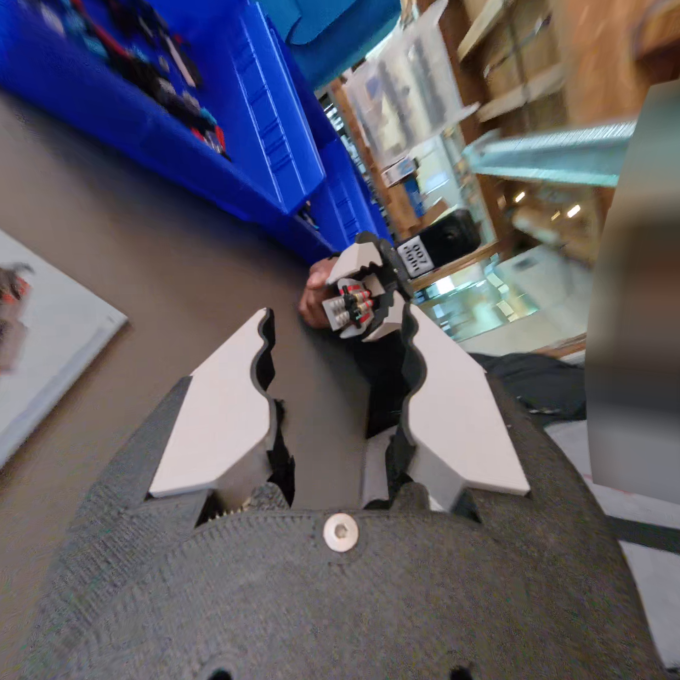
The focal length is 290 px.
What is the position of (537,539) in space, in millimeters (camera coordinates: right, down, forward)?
(37, 37, 53)

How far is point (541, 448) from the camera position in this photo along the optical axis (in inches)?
2.69

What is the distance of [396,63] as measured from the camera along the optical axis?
1.317 m

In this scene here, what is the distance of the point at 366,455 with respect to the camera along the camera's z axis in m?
0.365

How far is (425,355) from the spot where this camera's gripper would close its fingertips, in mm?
65

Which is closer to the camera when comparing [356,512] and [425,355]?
[356,512]

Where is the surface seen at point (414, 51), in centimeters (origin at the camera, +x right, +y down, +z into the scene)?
(33.9, -131.9, 130.3)

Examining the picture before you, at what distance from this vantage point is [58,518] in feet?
0.360

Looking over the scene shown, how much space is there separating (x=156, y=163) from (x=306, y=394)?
0.229 m

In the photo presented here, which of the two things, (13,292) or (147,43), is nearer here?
(13,292)

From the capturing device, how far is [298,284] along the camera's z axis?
384 mm

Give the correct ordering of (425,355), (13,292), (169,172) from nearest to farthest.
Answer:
(425,355) < (13,292) < (169,172)

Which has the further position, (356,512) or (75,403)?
(75,403)

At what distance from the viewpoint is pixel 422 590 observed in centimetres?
4.4

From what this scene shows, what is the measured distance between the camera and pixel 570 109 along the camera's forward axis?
9.527ft

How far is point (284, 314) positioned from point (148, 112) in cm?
19.3

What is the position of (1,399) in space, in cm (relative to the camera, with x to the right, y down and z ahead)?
(-12.8, 2.3, 10.8)

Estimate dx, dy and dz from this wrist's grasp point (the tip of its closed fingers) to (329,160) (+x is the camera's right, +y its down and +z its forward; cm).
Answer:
(-2.0, -32.5, 39.1)

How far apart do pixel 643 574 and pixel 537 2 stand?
230.89 inches

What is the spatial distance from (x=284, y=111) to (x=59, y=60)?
0.214 metres

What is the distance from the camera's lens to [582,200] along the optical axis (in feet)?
12.945

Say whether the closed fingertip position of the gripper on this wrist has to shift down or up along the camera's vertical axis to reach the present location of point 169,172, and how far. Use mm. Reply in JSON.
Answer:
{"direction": "up", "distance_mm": 113}

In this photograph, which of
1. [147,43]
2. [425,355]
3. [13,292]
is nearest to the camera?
[425,355]

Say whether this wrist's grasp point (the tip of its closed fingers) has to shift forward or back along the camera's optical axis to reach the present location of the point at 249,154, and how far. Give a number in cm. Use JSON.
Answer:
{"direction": "forward", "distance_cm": 16.2}

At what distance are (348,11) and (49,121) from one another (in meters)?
0.443

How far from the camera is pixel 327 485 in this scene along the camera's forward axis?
27.1 centimetres

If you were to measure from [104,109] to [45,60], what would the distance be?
0.086ft
